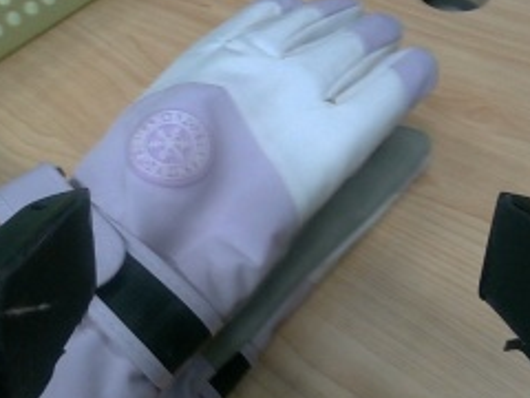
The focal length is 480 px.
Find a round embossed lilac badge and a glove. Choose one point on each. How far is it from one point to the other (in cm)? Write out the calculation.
Round embossed lilac badge: pixel (171, 144), depth ≈ 16.4 cm
Glove: pixel (261, 120), depth ≈ 17.9 cm
Offset across the image ≈ 3.3 cm
Depth offset = 17.9 − 16.4 = 1.5 cm
Distance = √(offset across the image² + depth offset²) = √(3.3² + 1.5²) = 3.6 cm
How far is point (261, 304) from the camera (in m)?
0.187
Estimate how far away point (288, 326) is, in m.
0.204
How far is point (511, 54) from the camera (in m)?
0.295
